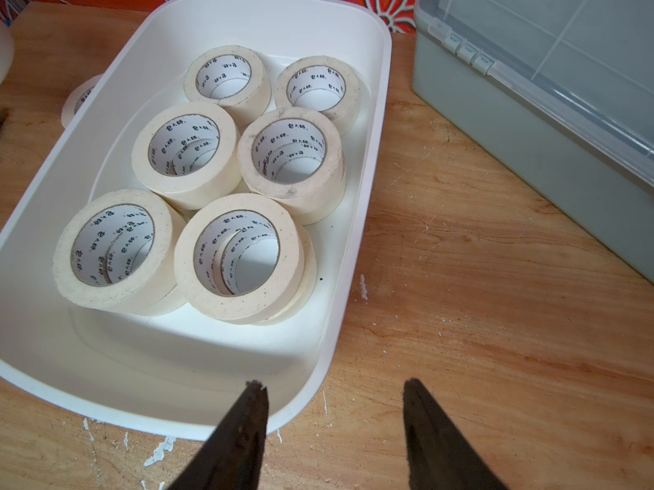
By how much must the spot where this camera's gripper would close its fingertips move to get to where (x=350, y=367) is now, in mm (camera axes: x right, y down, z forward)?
(22, 70, 191)

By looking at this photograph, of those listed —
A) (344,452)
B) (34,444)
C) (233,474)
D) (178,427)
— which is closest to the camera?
(233,474)

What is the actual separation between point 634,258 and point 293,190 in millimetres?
365

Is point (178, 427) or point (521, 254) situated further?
point (521, 254)

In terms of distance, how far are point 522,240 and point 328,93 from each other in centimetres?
32.3

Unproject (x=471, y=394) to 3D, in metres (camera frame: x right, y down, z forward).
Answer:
(0.143, 0.137, 0.271)

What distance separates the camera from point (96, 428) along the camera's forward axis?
0.286 metres

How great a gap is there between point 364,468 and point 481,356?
0.502ft

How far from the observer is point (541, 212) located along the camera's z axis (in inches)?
12.95

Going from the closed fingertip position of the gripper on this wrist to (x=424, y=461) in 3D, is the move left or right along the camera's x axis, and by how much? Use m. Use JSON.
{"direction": "right", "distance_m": 0.024}

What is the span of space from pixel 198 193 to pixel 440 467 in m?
0.294

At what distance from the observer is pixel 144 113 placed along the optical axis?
380mm

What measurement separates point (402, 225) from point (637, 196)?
21.1cm

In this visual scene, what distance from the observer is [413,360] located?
0.286 meters

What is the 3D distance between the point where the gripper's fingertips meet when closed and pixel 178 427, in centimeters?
16.4

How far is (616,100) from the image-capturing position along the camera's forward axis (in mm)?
218

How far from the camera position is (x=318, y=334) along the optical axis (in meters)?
0.292

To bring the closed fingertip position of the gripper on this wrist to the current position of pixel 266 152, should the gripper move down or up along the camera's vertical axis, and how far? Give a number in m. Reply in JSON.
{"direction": "up", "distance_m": 0.153}

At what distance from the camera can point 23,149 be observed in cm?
42.3

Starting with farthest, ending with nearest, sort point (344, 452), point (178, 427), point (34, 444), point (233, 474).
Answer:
point (34, 444), point (344, 452), point (178, 427), point (233, 474)

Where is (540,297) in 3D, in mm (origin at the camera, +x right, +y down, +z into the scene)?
(234, 53, 297)

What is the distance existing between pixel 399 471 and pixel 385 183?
0.952 feet

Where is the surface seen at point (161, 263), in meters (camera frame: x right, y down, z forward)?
(-0.152, 0.016, 0.258)

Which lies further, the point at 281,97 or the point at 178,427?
the point at 281,97

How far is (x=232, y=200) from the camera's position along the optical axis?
27.6 centimetres

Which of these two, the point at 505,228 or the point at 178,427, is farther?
the point at 505,228

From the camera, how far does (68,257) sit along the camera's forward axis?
267mm
